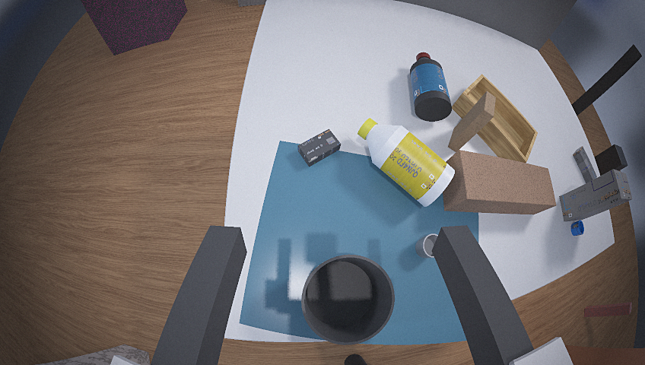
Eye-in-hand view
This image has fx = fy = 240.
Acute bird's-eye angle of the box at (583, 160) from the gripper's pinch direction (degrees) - 66°
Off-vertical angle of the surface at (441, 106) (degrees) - 0°
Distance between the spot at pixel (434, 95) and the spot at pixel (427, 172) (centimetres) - 14.0cm
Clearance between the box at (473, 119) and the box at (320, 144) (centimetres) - 18.9cm
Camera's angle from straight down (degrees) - 21°
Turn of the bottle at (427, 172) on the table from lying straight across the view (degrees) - 42°
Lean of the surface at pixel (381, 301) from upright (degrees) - 1°
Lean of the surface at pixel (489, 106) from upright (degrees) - 89°
